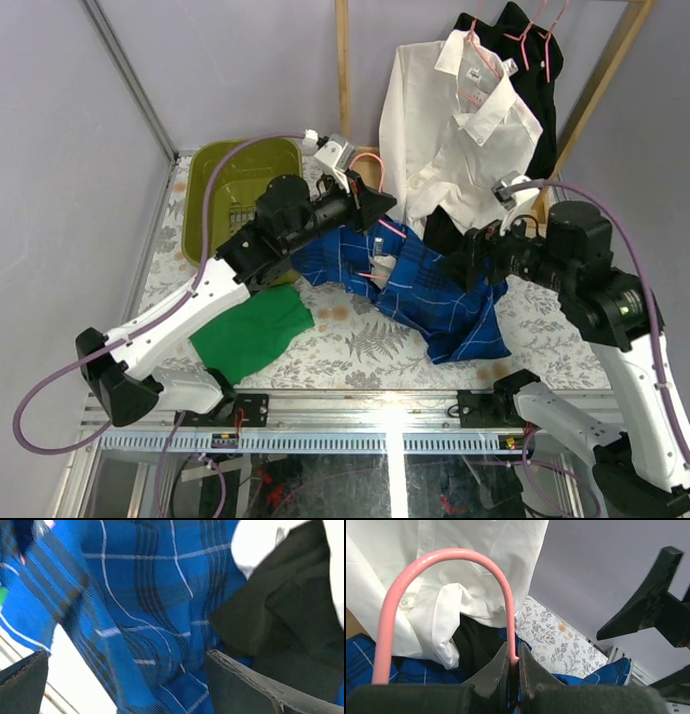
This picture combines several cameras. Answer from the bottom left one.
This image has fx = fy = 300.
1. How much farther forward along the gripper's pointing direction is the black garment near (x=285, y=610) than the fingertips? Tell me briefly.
Close to 0.16 m.
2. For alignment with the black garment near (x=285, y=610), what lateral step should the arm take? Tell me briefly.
It comes to 0.20 m to the right.
